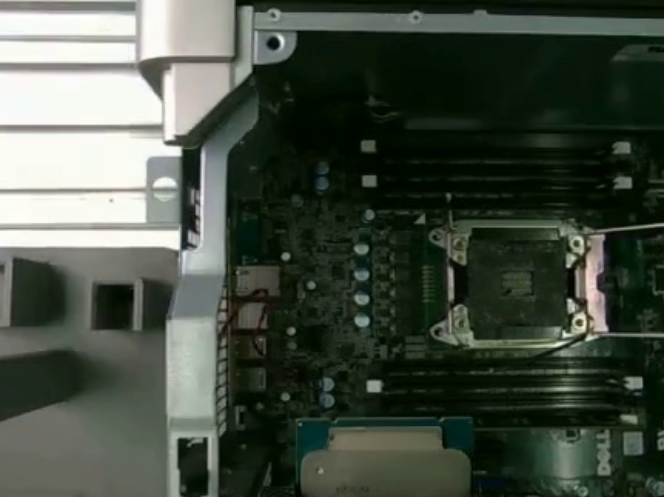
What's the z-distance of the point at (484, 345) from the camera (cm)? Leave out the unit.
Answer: 35.3
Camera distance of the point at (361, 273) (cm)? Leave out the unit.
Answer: 34.8
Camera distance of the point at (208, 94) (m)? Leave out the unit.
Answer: 0.215
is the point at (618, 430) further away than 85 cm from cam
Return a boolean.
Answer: false
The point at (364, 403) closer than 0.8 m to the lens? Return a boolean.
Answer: true
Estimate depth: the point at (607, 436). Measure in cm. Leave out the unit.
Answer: 34.9
